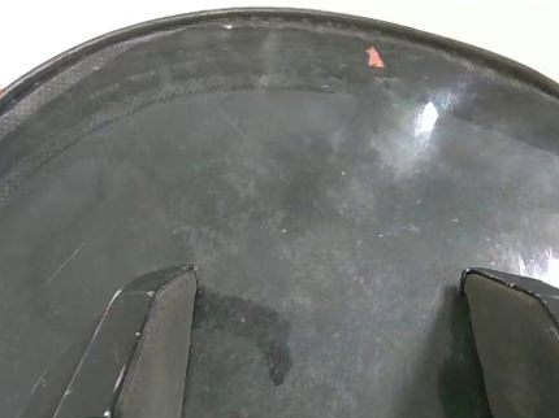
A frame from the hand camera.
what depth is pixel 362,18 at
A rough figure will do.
About 153 mm

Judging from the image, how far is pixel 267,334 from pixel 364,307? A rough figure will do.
About 21 mm

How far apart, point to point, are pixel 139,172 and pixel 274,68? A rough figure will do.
About 48 mm

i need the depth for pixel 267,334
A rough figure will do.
About 102 mm

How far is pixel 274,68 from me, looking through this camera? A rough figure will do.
About 144 mm

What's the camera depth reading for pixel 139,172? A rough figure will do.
About 125 mm

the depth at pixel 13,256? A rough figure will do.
About 110 mm

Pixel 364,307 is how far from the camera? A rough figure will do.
About 106 mm

